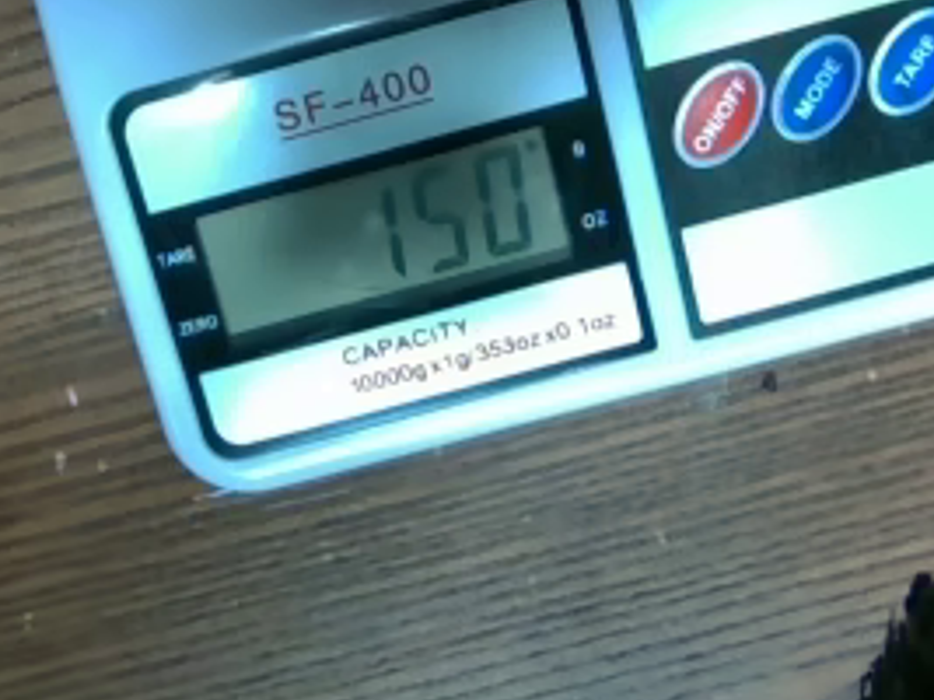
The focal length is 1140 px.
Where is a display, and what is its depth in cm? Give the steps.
Position in the image: (446, 218)
Edges: (214, 284), (559, 191)
Span in pixels = √((559 - 214)² + (284 - 191)²) = 357 px
Real span ≈ 5.2 cm
Distance from the camera = focal length × real span / span in pixels = 1140 × 5.2 / 357 = 16.6 cm
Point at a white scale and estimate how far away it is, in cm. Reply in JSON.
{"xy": [564, 131], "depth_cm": 16.2}
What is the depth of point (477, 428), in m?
0.17
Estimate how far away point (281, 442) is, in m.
0.17
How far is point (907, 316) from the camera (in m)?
0.17
